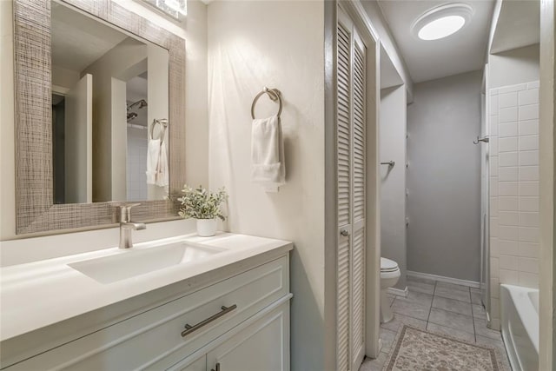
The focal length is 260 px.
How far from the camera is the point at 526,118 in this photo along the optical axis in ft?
6.43

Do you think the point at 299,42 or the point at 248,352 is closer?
the point at 248,352

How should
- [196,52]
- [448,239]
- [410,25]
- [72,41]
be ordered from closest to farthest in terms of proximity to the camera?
1. [72,41]
2. [196,52]
3. [410,25]
4. [448,239]

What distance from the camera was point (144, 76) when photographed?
135 centimetres

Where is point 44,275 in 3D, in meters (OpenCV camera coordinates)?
(-0.73, 0.28, 0.82)

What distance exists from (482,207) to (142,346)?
319 centimetres

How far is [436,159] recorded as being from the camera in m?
3.13

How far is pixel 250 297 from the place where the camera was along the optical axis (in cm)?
102

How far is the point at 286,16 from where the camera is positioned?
128cm

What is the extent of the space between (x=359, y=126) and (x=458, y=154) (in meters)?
2.05

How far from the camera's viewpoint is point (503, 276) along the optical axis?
2031mm

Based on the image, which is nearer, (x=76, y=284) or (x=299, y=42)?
(x=76, y=284)

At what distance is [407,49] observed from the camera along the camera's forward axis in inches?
97.4

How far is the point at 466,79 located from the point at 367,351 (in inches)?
118

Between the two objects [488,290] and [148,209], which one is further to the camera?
[488,290]

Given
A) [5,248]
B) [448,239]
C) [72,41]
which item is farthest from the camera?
[448,239]

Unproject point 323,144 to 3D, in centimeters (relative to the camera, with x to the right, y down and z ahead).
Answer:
(20, -18, 118)

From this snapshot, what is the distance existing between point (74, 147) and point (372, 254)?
1.73 meters

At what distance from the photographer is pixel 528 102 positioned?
195 centimetres

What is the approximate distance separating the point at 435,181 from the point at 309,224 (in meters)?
2.59

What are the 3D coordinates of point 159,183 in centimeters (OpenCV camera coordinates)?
(-63, -1, 140)

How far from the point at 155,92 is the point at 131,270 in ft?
2.93

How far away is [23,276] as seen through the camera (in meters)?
0.82
